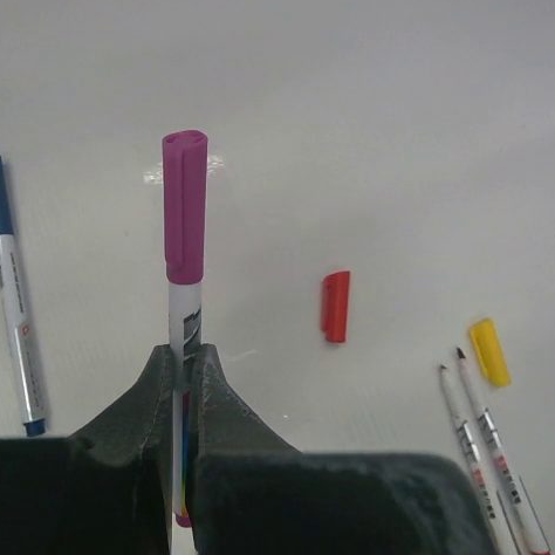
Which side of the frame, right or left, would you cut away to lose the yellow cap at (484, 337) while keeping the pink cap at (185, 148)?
Right
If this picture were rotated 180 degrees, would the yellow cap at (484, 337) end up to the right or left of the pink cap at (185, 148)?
Left
